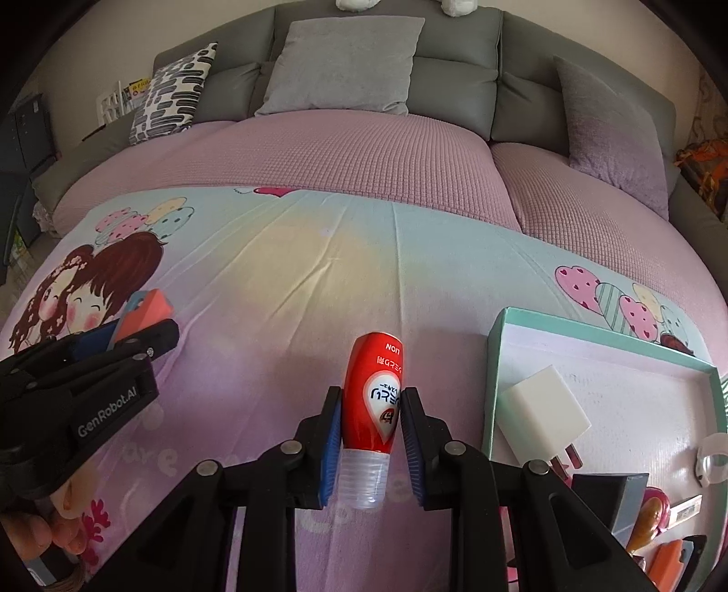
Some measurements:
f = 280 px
Would you say the spot at <135, 249> or the spot at <371, 330> is farther from the camera? -> The spot at <135, 249>.
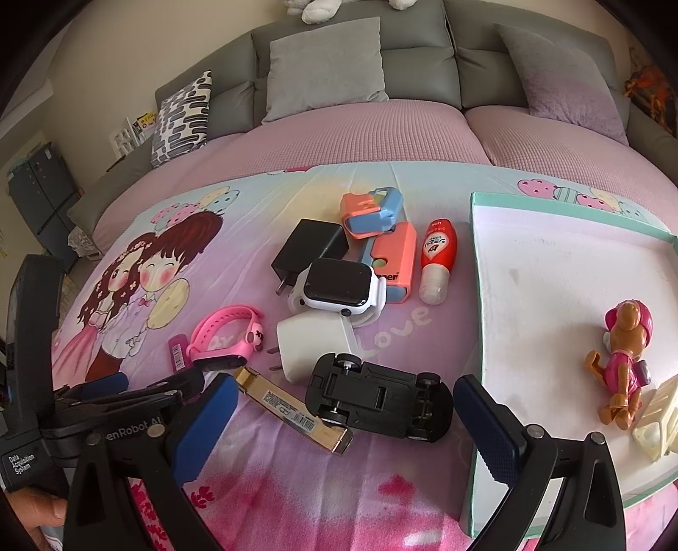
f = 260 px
Would you say the spot at <265, 439> or the spot at <411, 320> is farther from the camera? -> The spot at <411, 320>.
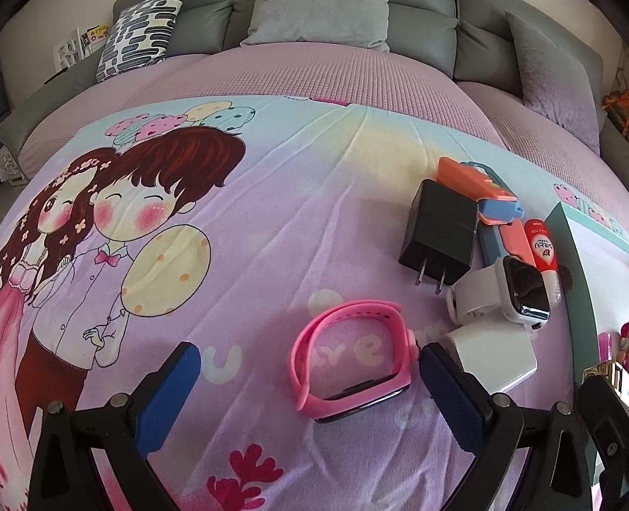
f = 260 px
Would you say the spot at <464, 198> or the spot at <334, 349> is farther from the camera? -> The spot at <464, 198>.
